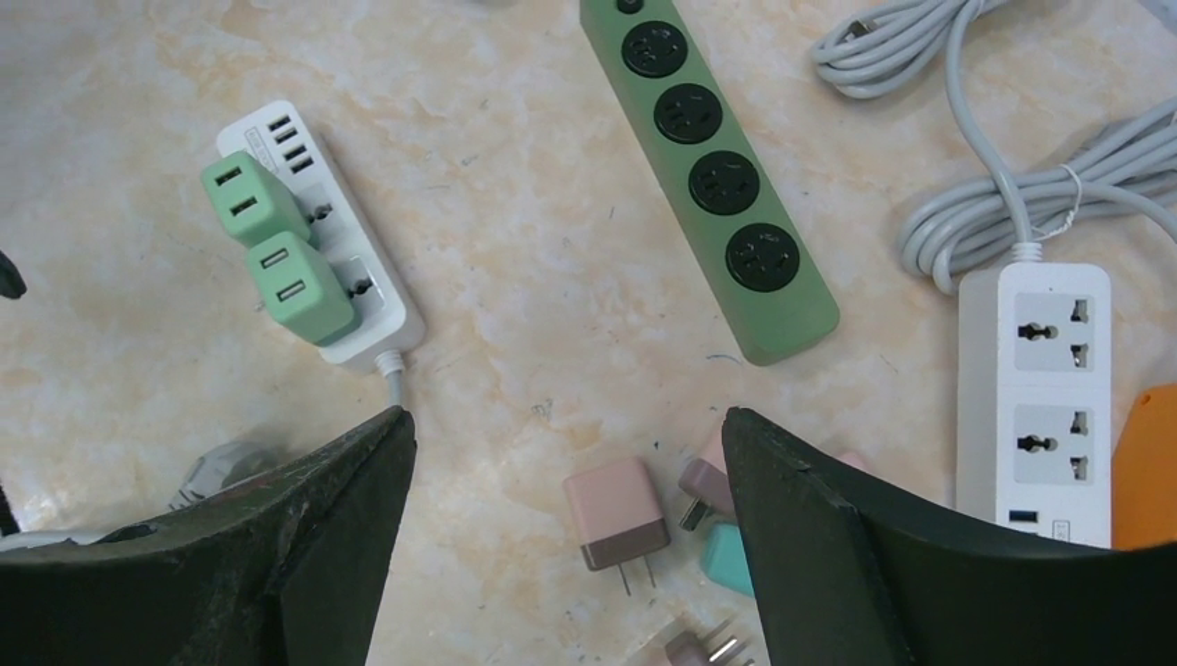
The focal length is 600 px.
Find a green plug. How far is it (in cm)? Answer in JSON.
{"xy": [256, 207], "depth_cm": 26.9}
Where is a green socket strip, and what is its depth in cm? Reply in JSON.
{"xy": [773, 297], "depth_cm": 29.8}
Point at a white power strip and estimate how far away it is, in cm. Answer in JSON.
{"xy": [1036, 305], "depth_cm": 26.3}
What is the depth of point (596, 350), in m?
0.325
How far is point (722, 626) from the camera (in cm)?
29.0
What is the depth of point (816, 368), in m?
0.318
